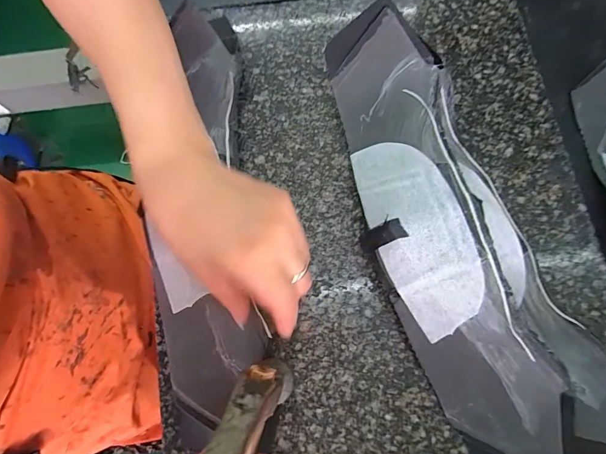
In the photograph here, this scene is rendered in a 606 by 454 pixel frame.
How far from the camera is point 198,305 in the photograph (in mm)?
258

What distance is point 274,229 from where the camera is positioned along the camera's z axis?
0.667 feet

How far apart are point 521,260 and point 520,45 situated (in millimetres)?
211

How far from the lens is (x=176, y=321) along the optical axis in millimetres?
259

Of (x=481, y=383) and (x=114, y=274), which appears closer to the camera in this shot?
(x=481, y=383)

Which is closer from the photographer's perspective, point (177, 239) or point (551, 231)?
point (177, 239)

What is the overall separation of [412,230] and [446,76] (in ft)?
0.483

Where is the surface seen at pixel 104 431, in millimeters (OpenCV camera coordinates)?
(-200, 207, 352)

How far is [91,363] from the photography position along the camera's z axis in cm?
32.8

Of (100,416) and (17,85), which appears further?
(17,85)

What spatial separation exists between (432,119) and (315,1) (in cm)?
17.4

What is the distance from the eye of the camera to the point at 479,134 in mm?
292

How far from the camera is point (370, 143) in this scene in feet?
0.903

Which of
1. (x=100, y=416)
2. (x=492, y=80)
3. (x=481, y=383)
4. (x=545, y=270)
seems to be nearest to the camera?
(x=481, y=383)

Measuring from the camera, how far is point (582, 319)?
0.813 ft

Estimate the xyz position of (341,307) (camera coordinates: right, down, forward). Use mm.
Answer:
(30, 61, 258)

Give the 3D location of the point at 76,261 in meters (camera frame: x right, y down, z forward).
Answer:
(-0.211, 0.032, 0.329)

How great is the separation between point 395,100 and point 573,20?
0.229 m

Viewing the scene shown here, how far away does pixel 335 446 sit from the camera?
0.234 meters

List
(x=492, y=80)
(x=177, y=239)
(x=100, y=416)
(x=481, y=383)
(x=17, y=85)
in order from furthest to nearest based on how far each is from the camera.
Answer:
(x=17, y=85) > (x=100, y=416) > (x=492, y=80) > (x=481, y=383) > (x=177, y=239)

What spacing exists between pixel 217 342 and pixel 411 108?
0.233 metres

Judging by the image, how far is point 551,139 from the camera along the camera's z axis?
28.8 cm

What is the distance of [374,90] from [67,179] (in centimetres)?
33.9
